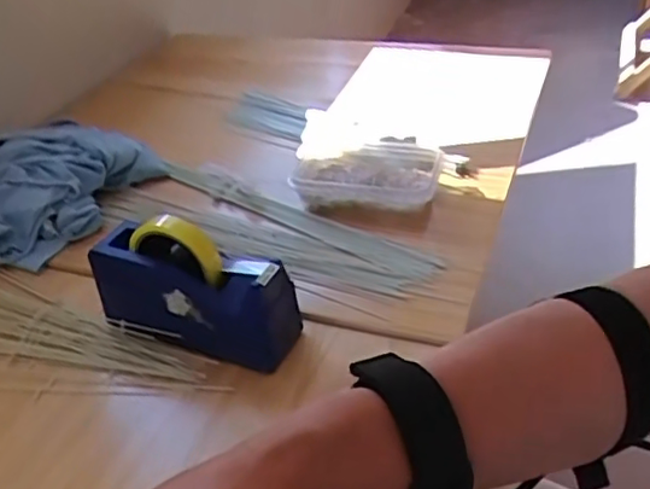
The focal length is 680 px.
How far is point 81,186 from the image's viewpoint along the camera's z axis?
86.9 centimetres

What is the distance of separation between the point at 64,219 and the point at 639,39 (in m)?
1.776

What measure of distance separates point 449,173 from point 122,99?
0.676 metres

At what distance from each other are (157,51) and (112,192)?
1.426ft

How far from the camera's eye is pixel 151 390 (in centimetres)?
63.9

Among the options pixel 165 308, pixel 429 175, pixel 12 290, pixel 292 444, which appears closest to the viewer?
pixel 292 444

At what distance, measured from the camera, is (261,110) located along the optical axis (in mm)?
1068

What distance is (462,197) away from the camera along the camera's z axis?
85.5 centimetres

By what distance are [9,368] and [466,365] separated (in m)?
0.560

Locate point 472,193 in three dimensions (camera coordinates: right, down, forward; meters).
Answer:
(0.185, -0.063, 0.858)

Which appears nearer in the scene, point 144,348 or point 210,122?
point 144,348

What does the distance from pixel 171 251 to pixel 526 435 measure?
1.503 feet

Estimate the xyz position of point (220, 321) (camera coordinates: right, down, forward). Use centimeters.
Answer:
(-9.9, 7.3, 63.9)

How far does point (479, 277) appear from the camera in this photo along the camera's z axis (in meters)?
0.747

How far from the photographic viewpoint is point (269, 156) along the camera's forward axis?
3.456ft

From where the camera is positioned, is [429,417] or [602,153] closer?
[429,417]

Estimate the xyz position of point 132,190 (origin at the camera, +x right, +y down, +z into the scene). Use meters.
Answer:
(-0.261, -0.073, 0.917)

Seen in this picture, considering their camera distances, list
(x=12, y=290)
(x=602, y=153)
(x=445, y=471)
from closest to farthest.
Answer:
(x=445, y=471) → (x=12, y=290) → (x=602, y=153)

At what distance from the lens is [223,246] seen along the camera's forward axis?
2.703 ft

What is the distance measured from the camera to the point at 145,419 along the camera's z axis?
62.7 centimetres

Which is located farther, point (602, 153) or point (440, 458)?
point (602, 153)

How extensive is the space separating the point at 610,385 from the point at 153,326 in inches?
19.35

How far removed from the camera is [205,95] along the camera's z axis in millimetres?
1158
